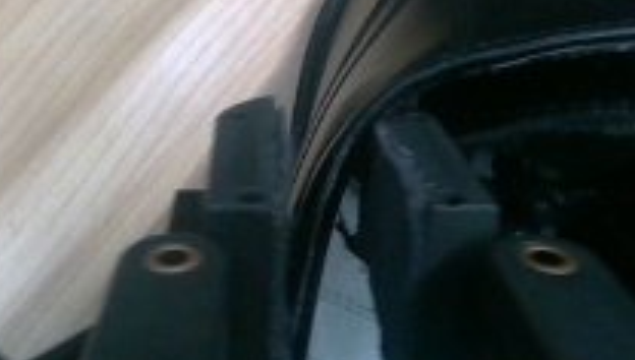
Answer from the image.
**Question:** What depth does the camera see point (218, 108) at?
A) 103 millimeters
B) 192 millimeters
C) 358 millimeters
D) 56 millimeters
**Answer:** B)

**Question:** Camera distance of point (352, 343)?
A) 89 millimeters
B) 168 millimeters
**Answer:** B)

**Question:** Which one is less deep in the scene, point (569, 74) or point (267, 25)?
A) point (267, 25)
B) point (569, 74)
**Answer:** B)

**Question:** Can you tell if point (38, 32) is more than 87 millimeters away from the camera?
A) No
B) Yes
**Answer:** B)

**Question:** Guess how far point (578, 260) is from the lens.
A) 37 millimeters
B) 75 millimeters
**Answer:** B)

**Question:** Report the depth value at point (175, 154).
A) 276 millimeters
B) 184 millimeters
**Answer:** B)

